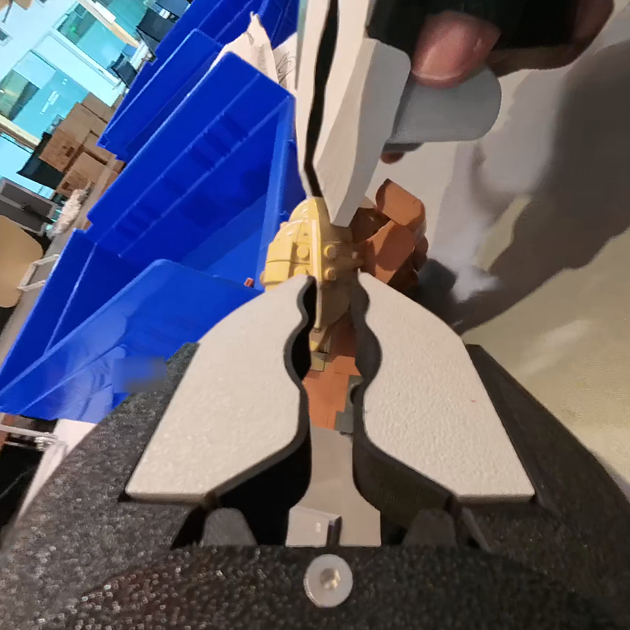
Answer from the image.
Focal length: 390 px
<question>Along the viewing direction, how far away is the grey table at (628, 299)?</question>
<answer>13.4 centimetres</answer>
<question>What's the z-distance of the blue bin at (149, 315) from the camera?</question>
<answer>21.3 centimetres</answer>
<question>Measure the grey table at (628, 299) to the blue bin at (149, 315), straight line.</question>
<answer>21.2 centimetres</answer>
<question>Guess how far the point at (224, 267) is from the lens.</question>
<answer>37.7 centimetres</answer>
